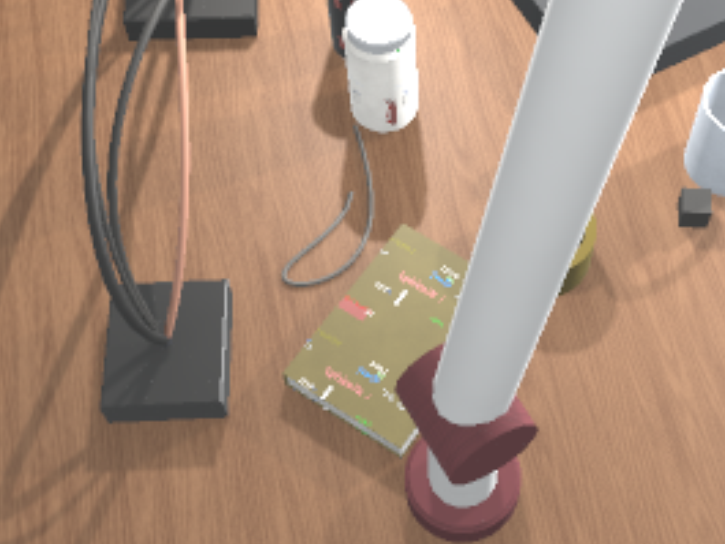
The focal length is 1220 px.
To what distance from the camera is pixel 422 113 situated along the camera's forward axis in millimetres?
1184

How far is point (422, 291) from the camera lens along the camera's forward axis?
1.065 meters

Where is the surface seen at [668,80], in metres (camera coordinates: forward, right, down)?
(1.188, 0.304, -0.191)

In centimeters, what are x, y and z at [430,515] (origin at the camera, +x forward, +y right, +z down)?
(95.8, 5.4, 19.1)

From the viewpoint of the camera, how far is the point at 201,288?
3.503ft

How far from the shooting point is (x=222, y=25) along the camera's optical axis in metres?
1.222

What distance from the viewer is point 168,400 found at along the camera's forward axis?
1.020 meters

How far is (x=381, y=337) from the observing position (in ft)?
3.431

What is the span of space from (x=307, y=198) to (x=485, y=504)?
0.346 m

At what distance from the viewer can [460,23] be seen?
1.235 metres

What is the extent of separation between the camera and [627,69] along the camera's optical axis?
0.522m

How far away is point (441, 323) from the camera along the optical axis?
1.048m

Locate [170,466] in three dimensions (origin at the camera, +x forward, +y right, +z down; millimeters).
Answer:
(1029, -156, 160)
